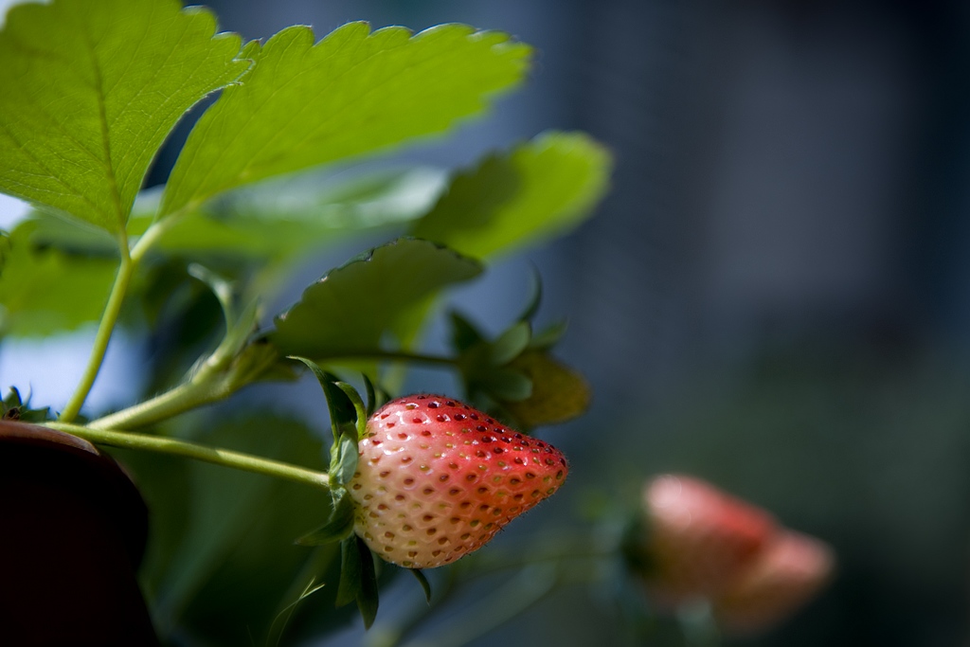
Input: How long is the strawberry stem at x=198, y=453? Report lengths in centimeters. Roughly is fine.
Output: 4
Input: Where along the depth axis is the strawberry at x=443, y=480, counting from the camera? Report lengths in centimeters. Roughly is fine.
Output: 19
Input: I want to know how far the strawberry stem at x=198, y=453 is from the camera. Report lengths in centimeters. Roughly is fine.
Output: 18
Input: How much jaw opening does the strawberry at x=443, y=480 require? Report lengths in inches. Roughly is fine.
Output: 1
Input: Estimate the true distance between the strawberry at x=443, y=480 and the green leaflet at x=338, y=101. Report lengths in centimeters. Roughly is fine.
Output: 6
